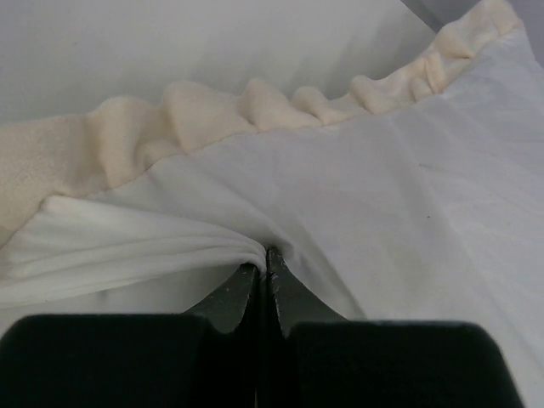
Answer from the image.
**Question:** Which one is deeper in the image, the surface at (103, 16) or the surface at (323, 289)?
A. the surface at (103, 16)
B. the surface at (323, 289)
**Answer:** A

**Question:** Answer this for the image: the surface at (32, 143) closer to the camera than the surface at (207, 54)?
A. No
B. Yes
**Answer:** B

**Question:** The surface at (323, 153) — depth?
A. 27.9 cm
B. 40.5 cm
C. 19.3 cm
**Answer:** C

